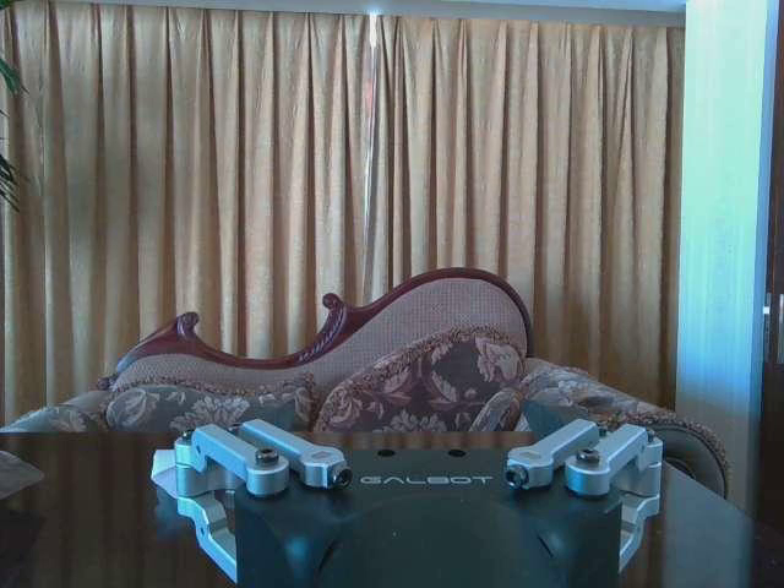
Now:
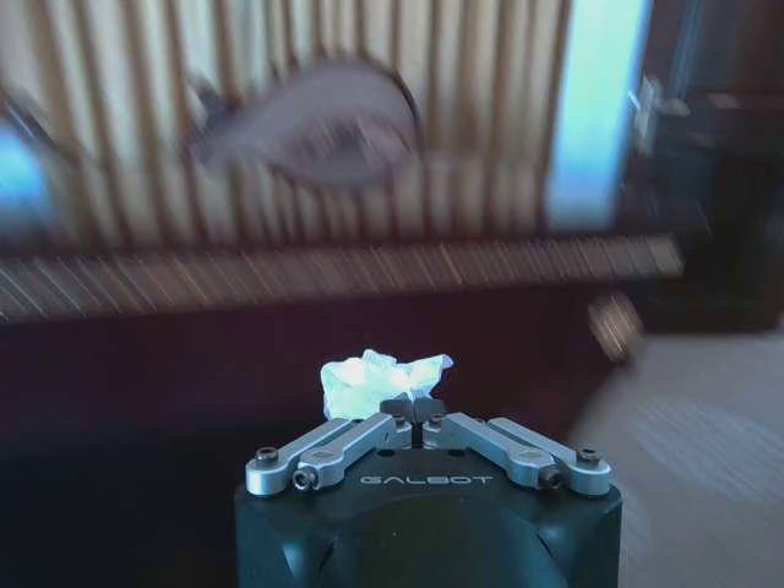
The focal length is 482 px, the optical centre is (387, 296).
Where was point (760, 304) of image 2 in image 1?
out of view
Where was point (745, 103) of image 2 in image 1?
out of view
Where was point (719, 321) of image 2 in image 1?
out of view
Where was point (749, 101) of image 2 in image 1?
out of view
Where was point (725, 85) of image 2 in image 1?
out of view
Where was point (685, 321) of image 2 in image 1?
out of view
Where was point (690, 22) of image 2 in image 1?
out of view
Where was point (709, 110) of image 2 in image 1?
out of view
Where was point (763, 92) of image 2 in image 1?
out of view
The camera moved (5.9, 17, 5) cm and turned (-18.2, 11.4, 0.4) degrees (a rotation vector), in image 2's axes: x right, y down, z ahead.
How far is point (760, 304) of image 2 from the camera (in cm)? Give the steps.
Same point in image 1: out of view, so can't triangulate
Estimated depth ≈ 173.8 cm
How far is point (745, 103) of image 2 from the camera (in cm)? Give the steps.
Same point in image 1: out of view, so can't triangulate
Estimated depth ≈ 143.8 cm
